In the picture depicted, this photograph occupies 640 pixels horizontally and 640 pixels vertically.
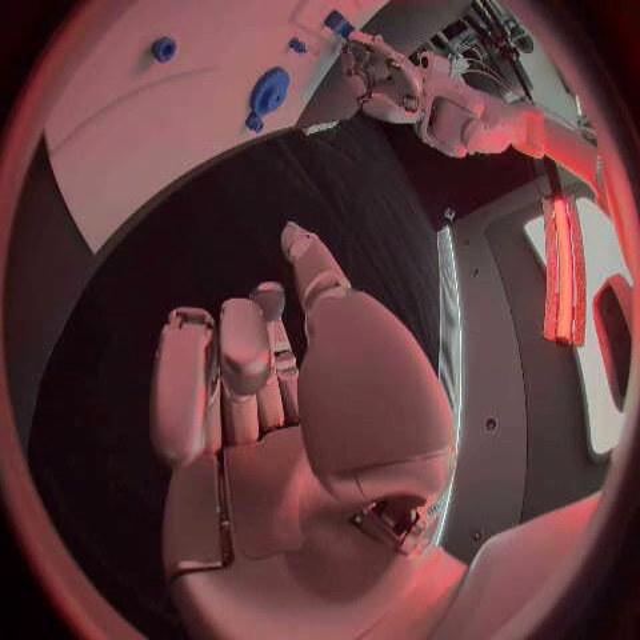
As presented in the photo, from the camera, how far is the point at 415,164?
78.45 inches

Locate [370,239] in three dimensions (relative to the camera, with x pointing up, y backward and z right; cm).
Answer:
(41.1, -108.6, 35.2)

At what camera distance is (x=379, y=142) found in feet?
5.479

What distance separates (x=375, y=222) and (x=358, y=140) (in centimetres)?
77.1

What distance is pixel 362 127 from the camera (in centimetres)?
147.4

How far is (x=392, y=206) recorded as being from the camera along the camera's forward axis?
4.692 ft

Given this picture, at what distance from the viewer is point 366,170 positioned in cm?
126.9

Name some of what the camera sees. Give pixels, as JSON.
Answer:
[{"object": "board", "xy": [120, 119]}]

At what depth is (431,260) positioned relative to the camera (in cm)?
185.0

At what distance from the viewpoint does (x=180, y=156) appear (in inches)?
5.50

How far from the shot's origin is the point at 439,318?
5.628 feet

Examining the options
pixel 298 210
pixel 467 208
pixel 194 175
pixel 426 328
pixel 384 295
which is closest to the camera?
pixel 194 175

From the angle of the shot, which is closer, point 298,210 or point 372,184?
point 298,210

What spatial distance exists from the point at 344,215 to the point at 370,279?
0.333 metres

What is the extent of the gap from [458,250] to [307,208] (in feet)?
7.590

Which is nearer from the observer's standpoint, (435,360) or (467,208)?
(435,360)

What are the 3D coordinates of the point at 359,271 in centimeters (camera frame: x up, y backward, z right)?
(21.1, -96.5, 24.4)

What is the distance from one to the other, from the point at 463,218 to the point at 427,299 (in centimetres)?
171.0
